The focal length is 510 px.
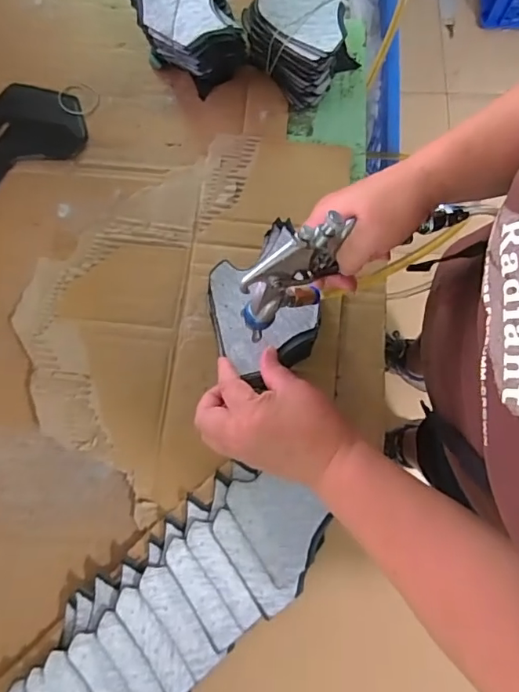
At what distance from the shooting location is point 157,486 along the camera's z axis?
0.57 metres

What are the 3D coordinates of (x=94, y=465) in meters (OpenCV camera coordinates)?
(-0.174, 0.115, 0.584)

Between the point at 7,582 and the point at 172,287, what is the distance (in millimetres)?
336

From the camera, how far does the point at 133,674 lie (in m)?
0.54

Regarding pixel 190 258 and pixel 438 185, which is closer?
pixel 438 185

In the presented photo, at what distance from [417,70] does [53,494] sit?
1.44 m

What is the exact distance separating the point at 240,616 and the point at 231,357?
0.25m

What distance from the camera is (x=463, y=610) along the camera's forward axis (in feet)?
1.15

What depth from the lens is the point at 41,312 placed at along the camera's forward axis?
58.3 cm

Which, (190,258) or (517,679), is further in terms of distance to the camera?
(190,258)

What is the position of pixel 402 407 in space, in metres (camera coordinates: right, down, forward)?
(0.360, 0.129, 1.298)

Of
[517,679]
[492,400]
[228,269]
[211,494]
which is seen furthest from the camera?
[211,494]

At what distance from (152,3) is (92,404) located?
453mm

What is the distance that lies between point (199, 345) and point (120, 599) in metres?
0.25

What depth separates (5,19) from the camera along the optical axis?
632mm

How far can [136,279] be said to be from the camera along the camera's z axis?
58.9cm

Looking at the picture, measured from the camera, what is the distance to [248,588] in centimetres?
54.5

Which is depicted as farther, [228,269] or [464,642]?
[228,269]

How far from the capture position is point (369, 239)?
0.35 m

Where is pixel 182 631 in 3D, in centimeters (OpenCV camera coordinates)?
(-7.0, 25.6, 54.5)

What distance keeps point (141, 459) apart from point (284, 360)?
198 millimetres

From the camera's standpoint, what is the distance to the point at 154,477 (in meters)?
0.57

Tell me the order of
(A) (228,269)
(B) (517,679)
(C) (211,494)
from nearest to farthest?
(B) (517,679), (A) (228,269), (C) (211,494)
